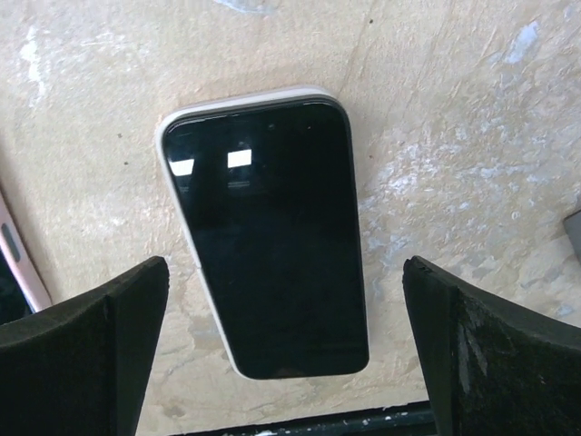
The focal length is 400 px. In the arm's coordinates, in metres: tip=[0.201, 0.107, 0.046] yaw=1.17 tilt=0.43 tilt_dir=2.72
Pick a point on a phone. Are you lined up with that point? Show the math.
Phone: at (255, 150)
Where the gripper would land: (286, 236)
Error right in the picture ~ -0.011 m
Error up in the picture ~ 0.039 m
Picture right, in the arm's axes = (cos(yaw), sin(yaw)) = (cos(1.17), sin(1.17)) = (0.390, 0.921)
Picture up, in the arm's axes = (-sin(yaw), cos(yaw)) = (-0.921, 0.390)
Move = error right * picture right + error up * picture up = -0.011 * (0.390, 0.921) + 0.039 * (-0.921, 0.390) = (-0.040, 0.005) m
Target = tip + move = (0.201, 0.107) + (-0.040, 0.005) = (0.161, 0.112) m
Distance to move = sqrt((-0.040)**2 + 0.005**2) = 0.040 m
Lined up (within 0.02 m)? 0.040 >= 0.02, so no
